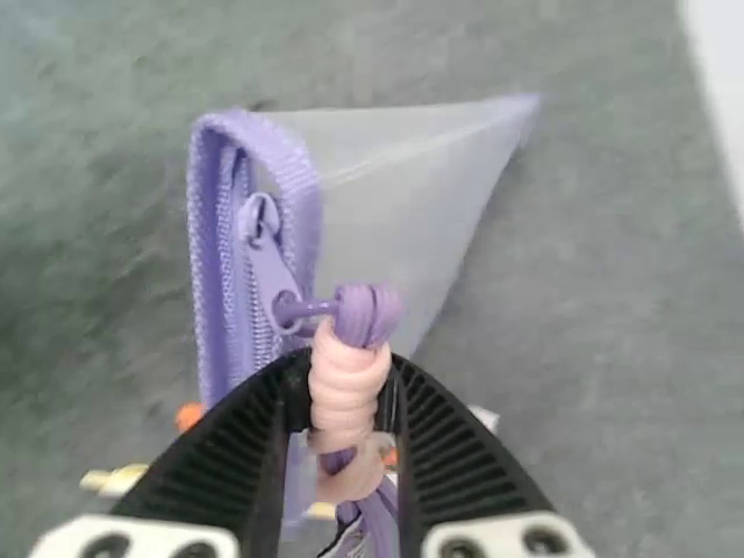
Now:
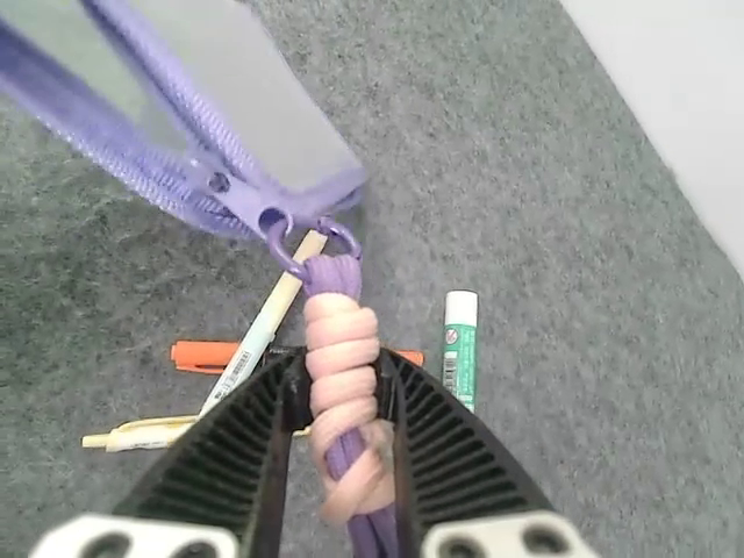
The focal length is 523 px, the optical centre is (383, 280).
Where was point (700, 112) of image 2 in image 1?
out of view
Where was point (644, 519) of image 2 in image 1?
out of view
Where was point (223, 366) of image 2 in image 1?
hidden
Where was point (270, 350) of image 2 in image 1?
hidden
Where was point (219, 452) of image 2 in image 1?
on the gripper
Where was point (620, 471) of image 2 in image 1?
out of view
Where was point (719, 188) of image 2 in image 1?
out of view
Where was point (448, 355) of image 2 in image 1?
hidden
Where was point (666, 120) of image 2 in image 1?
out of view
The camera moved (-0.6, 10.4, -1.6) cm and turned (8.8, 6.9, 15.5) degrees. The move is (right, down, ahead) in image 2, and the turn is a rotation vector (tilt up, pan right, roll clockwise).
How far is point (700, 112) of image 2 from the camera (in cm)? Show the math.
In image 1: out of view, so can't triangulate
Depth by eye ≈ 41.6 cm
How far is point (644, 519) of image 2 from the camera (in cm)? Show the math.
In image 1: out of view, so can't triangulate
Depth by eye ≈ 36.0 cm
